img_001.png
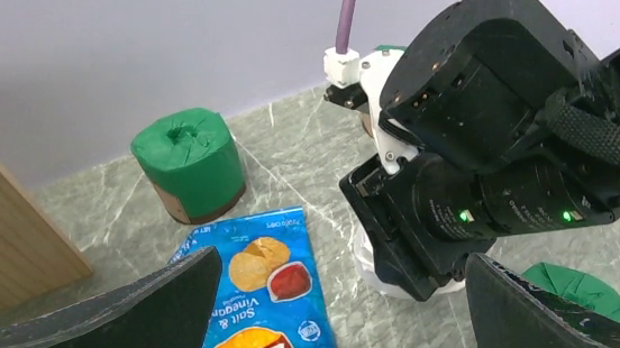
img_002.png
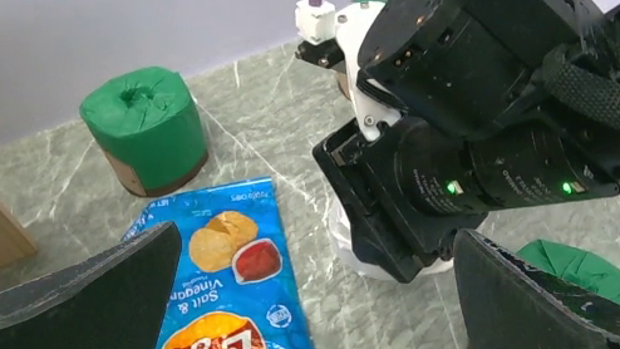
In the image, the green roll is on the left.
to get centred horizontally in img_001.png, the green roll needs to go right.
